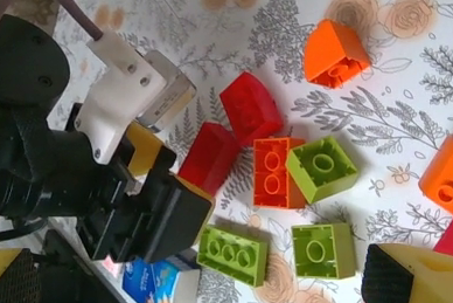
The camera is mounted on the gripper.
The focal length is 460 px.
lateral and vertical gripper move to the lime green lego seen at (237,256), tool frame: right 1 inch / down 7 inches
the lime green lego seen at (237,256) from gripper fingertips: 10 inches
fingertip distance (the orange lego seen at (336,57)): 8 inches
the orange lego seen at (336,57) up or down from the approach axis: down
